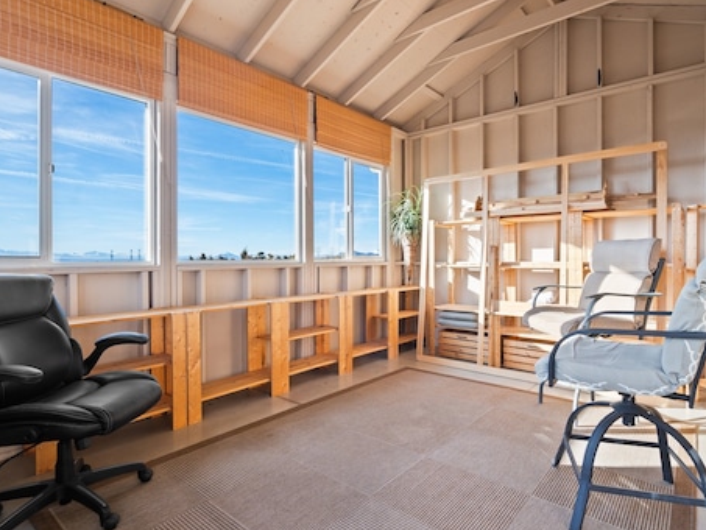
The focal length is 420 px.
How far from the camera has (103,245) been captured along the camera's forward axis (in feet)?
9.49

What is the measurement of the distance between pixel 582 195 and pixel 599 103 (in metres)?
1.03

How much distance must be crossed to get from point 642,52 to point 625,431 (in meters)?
3.34

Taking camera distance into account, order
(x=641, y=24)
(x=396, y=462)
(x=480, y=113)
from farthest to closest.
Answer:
(x=480, y=113), (x=641, y=24), (x=396, y=462)

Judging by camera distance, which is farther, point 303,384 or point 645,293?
point 303,384

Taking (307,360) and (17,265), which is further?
(307,360)

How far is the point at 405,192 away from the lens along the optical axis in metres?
4.98

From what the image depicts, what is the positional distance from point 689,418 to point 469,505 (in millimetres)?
1854

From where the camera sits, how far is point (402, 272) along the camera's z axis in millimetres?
5170

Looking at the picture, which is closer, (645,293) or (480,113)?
(645,293)

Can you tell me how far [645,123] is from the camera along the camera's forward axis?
3.56 metres

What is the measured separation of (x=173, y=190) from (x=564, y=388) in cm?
340

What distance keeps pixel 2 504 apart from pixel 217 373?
1.52 metres

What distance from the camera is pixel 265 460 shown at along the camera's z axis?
231 cm

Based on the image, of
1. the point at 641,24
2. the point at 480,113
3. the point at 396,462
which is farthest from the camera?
the point at 480,113

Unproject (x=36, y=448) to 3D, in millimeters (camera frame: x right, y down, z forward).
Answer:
(-1624, 945, 2311)

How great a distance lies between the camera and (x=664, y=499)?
1.51 m

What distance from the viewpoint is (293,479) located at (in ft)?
6.90

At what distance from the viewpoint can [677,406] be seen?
2790 millimetres

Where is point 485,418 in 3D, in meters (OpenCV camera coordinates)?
(0.90, 1.03, 2.75)

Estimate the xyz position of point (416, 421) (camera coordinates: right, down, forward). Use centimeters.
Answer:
(43, 103, 274)

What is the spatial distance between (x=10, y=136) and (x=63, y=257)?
739 mm

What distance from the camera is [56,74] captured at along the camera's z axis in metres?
2.62
